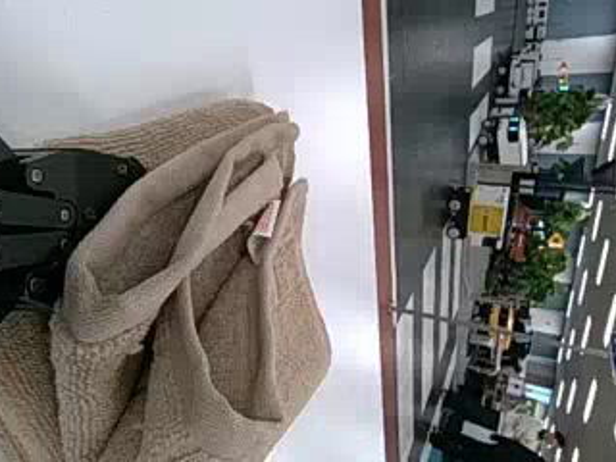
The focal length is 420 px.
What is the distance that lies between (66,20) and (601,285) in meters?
8.05

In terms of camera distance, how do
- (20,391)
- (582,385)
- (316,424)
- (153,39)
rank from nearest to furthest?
(20,391), (153,39), (316,424), (582,385)

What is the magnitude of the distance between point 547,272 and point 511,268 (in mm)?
607

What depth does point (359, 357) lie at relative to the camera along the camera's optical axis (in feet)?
1.80

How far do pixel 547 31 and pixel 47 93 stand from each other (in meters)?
8.41

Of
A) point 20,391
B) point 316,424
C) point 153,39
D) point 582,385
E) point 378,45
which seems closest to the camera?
point 20,391

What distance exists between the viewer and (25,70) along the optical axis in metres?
0.17

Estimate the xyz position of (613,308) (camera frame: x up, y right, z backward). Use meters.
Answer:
(-1.144, 4.468, -6.113)

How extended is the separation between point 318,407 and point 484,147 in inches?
247.19

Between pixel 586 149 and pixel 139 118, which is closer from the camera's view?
pixel 139 118

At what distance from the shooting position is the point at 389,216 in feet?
9.96

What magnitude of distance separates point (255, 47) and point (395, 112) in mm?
2756

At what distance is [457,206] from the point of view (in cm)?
487.6

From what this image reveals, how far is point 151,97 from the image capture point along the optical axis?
228 mm

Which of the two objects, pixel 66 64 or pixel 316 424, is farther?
pixel 316 424

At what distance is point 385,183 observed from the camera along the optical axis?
9.505 ft

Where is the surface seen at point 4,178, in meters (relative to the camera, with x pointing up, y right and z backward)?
(0.016, -0.090, -0.121)

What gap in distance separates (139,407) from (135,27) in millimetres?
185

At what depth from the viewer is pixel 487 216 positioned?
463.7cm

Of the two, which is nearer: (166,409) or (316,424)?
(166,409)

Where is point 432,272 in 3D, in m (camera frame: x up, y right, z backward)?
(-0.444, 1.329, -4.489)

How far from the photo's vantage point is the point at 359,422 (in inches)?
22.84

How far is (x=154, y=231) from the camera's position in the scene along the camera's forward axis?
0.554ft
